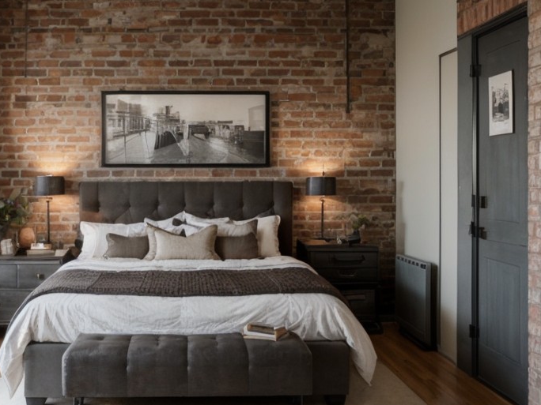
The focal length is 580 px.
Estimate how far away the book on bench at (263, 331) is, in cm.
368.6
